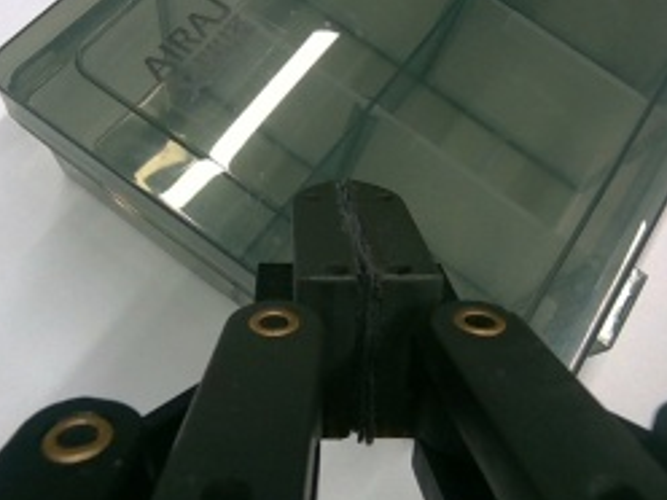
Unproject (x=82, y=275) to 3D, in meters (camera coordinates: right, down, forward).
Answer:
(-0.067, 0.007, 0.150)

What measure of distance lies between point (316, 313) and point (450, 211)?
0.197ft

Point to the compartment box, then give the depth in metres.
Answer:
[431,84], 0.184 metres

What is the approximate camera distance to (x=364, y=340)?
0.286 ft

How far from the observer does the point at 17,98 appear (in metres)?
0.116

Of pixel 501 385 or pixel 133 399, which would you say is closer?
pixel 501 385

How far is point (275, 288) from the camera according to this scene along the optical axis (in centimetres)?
9.4

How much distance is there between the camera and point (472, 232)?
129 mm

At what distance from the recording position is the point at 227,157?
0.122 meters

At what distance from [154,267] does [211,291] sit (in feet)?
0.054

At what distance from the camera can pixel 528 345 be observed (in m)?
0.076

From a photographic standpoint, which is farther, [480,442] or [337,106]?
[337,106]

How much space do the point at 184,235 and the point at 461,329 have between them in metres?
0.064

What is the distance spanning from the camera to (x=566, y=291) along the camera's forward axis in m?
0.125

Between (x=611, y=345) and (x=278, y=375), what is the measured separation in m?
0.135

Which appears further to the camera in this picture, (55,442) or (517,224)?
(517,224)

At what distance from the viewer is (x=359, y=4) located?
0.176 meters

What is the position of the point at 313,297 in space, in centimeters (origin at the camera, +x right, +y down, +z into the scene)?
(-0.3, 0.7, 8.5)
